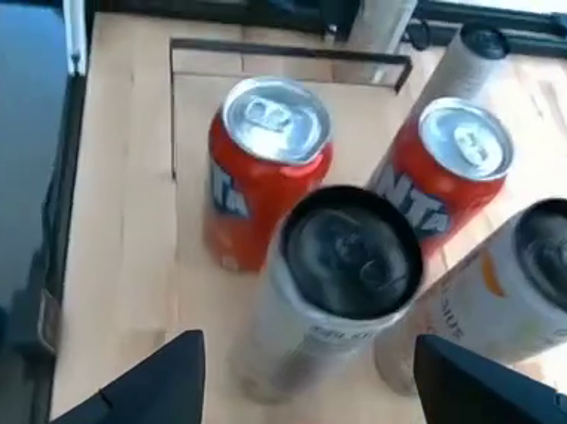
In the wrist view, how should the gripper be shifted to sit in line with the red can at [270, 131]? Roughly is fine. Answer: 1 cm to the left / 4 cm up
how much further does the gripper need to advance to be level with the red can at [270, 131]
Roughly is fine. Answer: 15 cm
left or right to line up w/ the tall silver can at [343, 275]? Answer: right
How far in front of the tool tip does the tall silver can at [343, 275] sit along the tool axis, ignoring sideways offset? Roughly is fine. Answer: 6 cm
